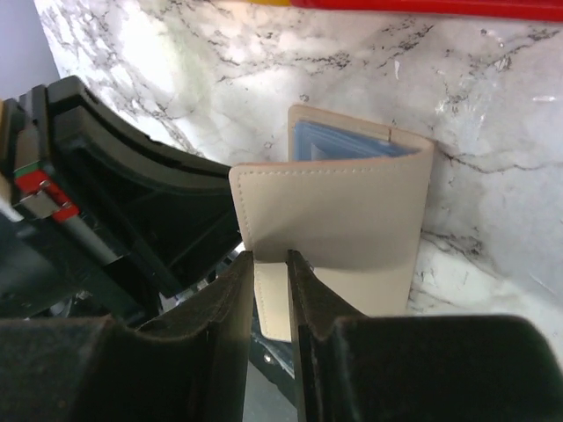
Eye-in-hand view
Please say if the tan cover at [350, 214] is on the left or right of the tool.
right

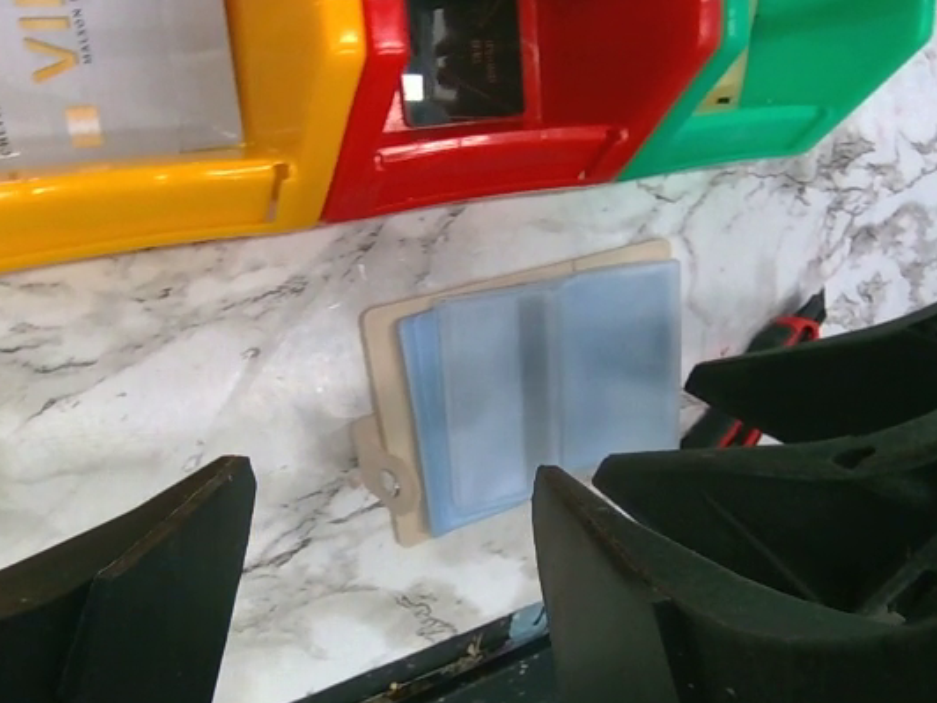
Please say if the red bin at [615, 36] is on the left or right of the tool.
right

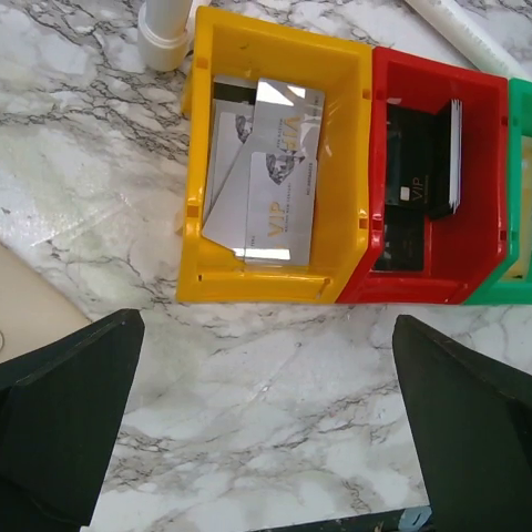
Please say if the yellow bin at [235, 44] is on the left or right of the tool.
left

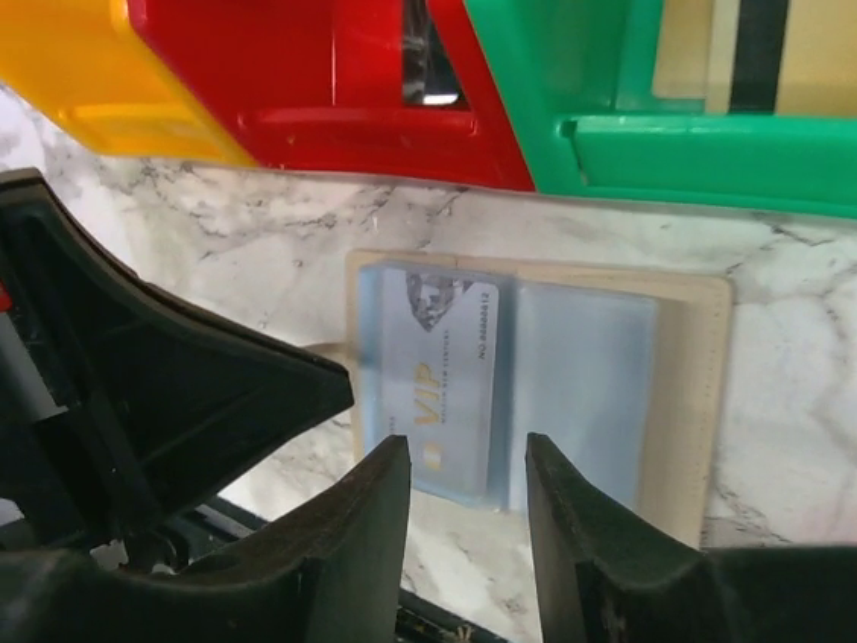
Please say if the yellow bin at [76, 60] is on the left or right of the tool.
left

